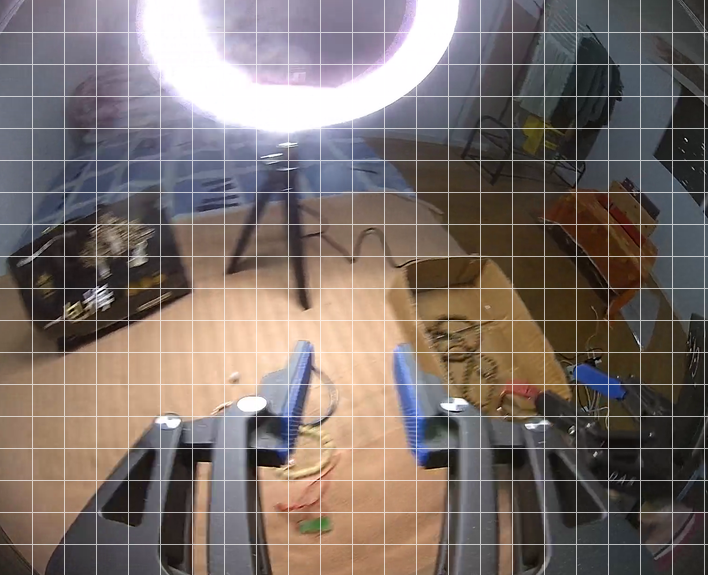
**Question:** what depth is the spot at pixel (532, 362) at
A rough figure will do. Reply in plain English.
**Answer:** It's roughly 13in from the lens.

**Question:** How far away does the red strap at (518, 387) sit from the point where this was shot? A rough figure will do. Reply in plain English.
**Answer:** It's about 11in away.

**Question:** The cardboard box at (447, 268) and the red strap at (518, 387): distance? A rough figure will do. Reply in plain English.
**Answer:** roughly 8in

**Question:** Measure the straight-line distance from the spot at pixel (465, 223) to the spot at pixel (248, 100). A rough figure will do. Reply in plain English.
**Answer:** My estimate is 46in.

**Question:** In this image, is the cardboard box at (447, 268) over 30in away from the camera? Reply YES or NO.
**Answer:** NO

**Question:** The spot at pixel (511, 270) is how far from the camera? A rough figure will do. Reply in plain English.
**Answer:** The camera is 42in from the spot at pixel (511, 270).

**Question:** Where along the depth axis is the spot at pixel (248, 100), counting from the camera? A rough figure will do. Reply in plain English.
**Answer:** About 8in.

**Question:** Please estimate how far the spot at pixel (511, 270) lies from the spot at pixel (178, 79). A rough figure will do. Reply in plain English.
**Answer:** They're about 48in apart.

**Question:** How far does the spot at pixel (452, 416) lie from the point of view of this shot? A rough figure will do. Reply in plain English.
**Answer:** About 3in.

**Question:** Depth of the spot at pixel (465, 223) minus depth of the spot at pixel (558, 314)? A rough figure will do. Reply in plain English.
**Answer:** Approximately 10in.

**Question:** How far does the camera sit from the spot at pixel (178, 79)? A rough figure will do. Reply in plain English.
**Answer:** It's 6in away.

